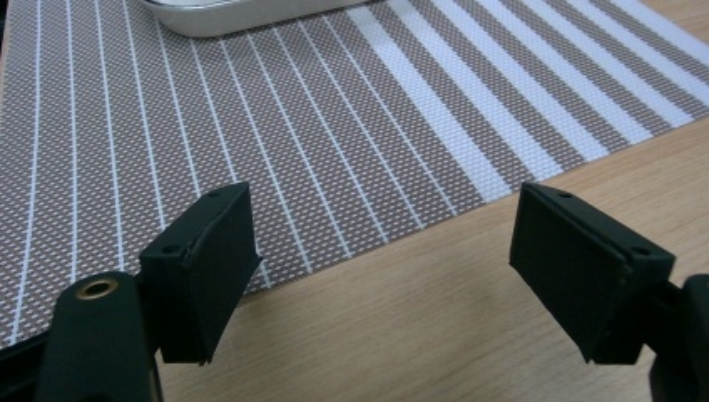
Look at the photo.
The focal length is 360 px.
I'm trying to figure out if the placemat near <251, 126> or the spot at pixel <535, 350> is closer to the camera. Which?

It's the spot at pixel <535, 350>.

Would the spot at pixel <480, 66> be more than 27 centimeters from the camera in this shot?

nope

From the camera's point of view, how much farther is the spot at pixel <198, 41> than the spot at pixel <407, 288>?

The spot at pixel <198, 41> sits 6.0 centimeters further back.

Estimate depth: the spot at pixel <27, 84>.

Looks like 14.9 centimeters.

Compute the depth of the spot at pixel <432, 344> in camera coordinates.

The camera is 9.9 centimeters from the spot at pixel <432, 344>.

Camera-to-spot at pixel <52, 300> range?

Somewhere near 10.3 centimeters.

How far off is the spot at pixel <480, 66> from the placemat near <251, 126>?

Somewhere around 10.3 centimeters.

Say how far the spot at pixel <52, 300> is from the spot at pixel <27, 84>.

That's roughly 10.2 centimeters.

